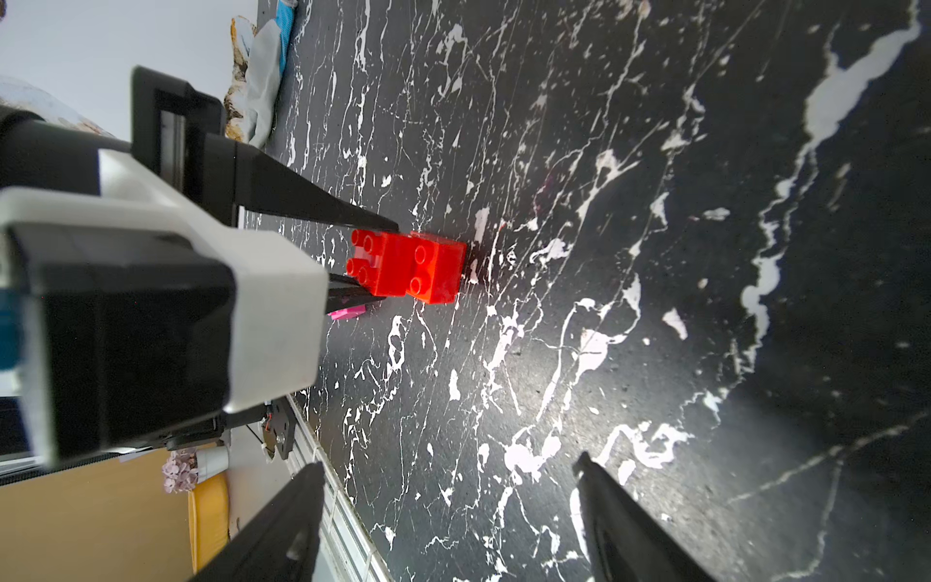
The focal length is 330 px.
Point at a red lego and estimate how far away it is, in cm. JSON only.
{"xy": [412, 263], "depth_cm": 17.4}
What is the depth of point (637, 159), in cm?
13.8
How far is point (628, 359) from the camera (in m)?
0.141
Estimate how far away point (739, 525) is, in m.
0.115
